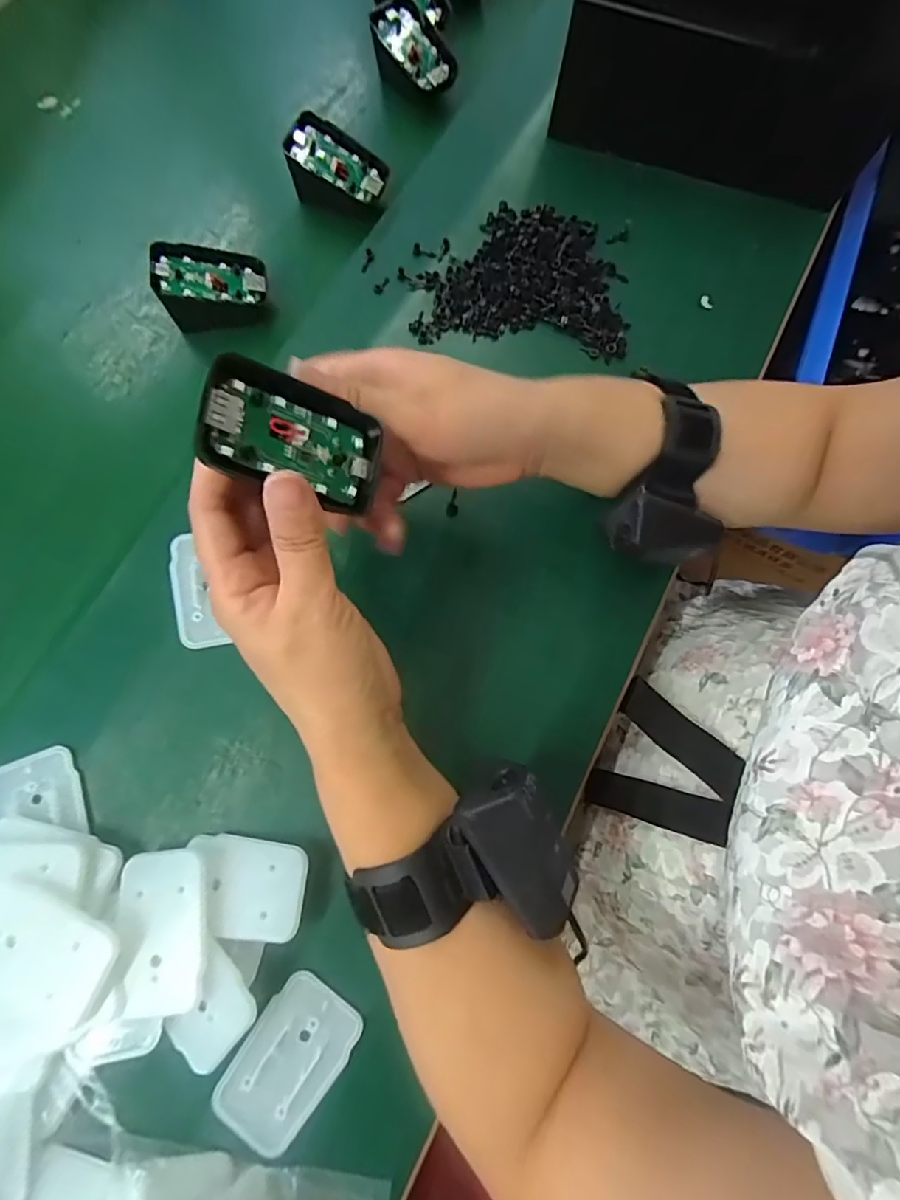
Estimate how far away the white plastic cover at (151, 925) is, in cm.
25.6
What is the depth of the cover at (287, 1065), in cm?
25.9
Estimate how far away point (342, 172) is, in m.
0.38
